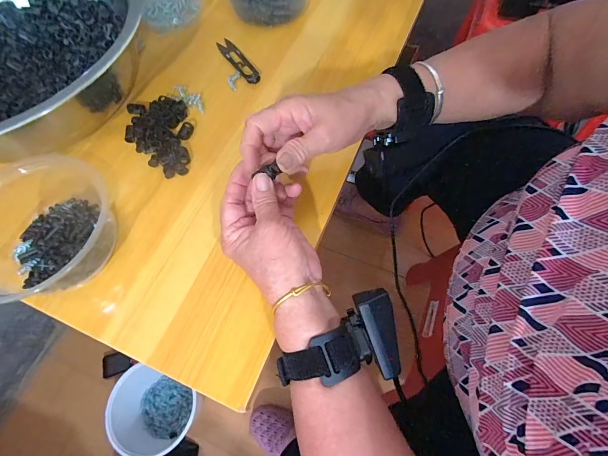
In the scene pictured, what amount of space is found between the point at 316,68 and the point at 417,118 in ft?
0.631

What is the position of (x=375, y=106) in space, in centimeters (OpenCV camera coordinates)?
(6.1, -10.3, 27.1)

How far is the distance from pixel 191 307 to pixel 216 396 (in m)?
0.077

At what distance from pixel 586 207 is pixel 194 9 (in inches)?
20.97

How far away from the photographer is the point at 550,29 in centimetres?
28.3

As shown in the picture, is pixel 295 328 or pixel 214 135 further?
pixel 214 135

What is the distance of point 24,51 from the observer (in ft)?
1.390

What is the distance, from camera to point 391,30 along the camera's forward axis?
0.445 m

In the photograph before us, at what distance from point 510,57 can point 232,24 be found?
1.183ft

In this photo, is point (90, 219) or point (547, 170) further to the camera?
point (90, 219)

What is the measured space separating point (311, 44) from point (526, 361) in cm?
43.9

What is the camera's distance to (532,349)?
196 millimetres

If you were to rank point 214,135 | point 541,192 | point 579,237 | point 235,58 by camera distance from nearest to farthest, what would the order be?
point 579,237
point 541,192
point 214,135
point 235,58

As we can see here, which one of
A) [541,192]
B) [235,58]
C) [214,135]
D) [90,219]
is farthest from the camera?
[235,58]

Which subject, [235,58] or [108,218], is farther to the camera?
[235,58]

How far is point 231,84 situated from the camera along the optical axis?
409mm

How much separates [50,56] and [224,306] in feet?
1.393

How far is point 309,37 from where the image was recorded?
17.71 inches

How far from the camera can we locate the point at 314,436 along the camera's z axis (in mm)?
225

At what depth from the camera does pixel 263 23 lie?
0.450 meters

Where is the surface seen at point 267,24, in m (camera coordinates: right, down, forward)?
(-0.052, -0.289, 0.451)

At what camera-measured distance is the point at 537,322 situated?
0.664 ft

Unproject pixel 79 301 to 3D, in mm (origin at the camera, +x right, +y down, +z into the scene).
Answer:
(-208, 68, 295)
